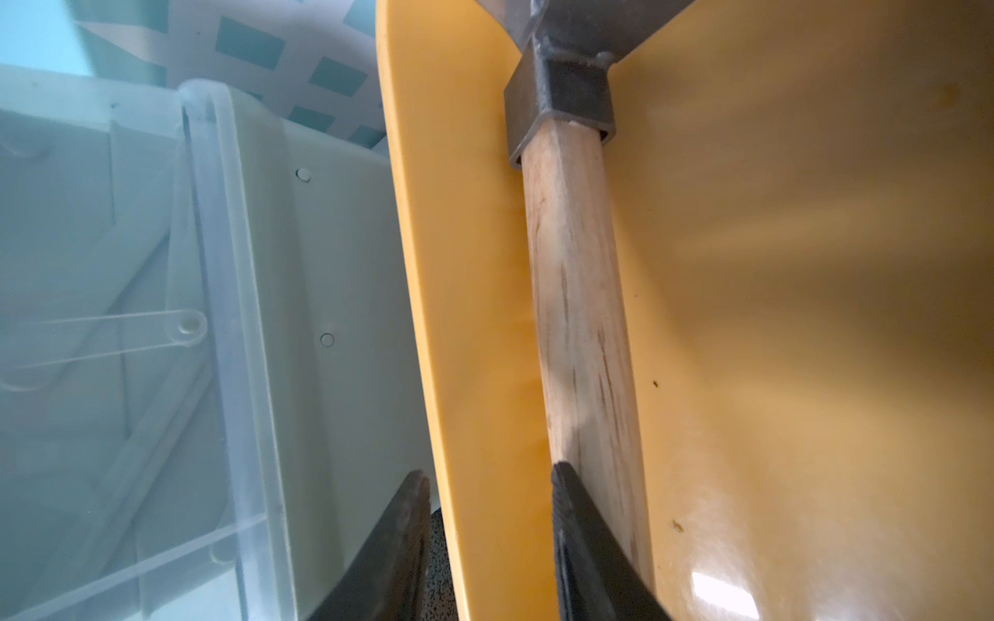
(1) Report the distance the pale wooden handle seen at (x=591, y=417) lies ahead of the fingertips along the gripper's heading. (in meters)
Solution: 0.009 m
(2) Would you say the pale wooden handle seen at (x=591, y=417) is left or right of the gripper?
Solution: right
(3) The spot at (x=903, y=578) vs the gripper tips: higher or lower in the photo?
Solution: lower
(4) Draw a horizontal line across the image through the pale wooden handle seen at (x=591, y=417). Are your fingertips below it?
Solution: yes
